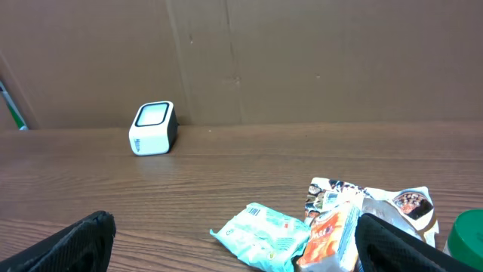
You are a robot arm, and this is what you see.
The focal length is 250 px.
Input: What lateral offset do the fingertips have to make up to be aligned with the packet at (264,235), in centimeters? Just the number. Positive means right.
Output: 2.9
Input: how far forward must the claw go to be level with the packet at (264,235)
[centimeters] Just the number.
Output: 14.3
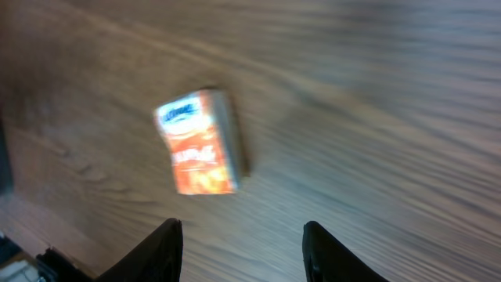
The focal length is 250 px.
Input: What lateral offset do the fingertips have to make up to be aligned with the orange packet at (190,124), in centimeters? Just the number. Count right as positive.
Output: -4.0
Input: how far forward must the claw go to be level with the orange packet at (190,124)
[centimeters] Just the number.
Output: 9.0
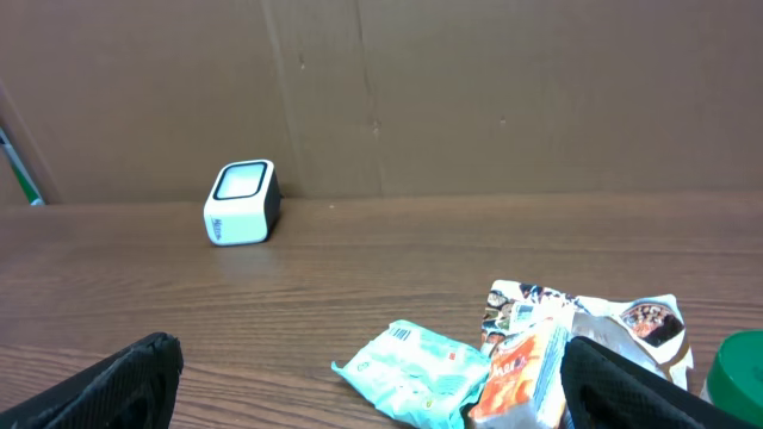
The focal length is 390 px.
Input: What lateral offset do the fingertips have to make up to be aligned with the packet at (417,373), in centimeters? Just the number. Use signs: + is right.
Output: 2.9
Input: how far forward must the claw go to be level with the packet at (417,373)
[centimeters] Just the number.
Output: 14.1
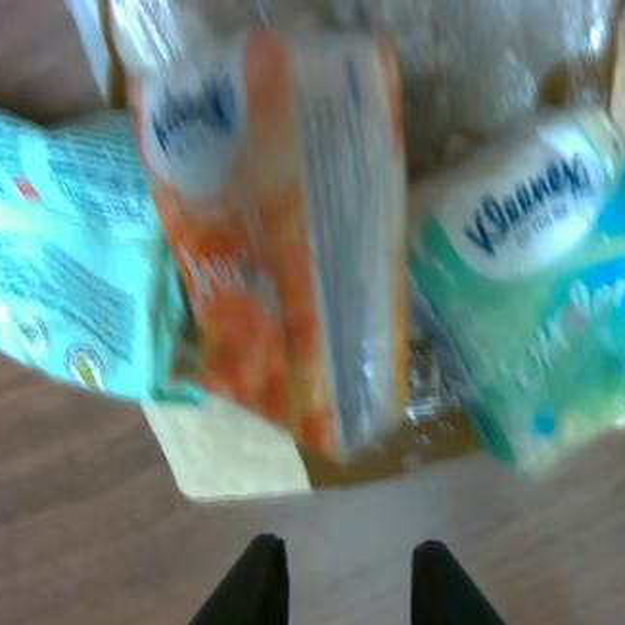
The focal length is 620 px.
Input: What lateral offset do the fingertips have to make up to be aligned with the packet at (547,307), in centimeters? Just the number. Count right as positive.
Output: 3.9
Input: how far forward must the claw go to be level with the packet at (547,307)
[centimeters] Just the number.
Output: 5.4
